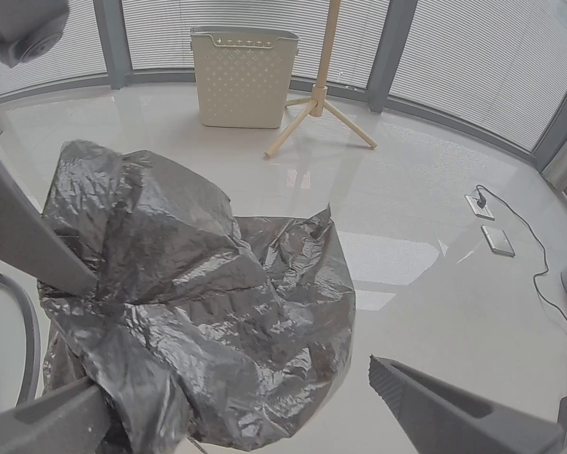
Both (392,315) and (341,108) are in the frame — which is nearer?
(392,315)

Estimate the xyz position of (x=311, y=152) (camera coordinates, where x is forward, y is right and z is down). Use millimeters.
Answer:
(877, 103, -268)

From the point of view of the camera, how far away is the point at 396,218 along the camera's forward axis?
71.9 cm

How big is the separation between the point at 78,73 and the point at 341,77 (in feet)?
5.473

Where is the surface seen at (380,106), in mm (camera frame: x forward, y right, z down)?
(1235, 531, -648)

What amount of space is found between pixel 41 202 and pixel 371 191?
42.14 inches

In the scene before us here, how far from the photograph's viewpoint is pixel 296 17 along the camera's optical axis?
104.2cm

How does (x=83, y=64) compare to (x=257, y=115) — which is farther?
(x=83, y=64)

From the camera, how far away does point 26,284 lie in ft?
1.282

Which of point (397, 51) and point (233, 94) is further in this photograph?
point (397, 51)

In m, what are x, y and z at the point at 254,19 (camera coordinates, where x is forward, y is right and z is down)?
(1.047, -0.117, -1.065)

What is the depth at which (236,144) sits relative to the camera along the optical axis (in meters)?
0.849

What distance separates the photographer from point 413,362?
448mm

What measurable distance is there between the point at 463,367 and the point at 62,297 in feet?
2.275

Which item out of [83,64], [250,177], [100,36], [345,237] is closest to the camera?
[345,237]

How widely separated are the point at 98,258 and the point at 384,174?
0.919 meters

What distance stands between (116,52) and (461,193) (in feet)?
5.978

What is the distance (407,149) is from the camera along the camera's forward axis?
103.3cm

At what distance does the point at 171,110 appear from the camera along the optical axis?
3.242 feet

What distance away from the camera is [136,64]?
1167mm

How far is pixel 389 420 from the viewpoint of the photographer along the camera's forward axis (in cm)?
36.5

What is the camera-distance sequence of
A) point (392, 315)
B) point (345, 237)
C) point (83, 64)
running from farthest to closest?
point (83, 64) > point (345, 237) > point (392, 315)

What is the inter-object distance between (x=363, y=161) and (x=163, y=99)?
0.986m
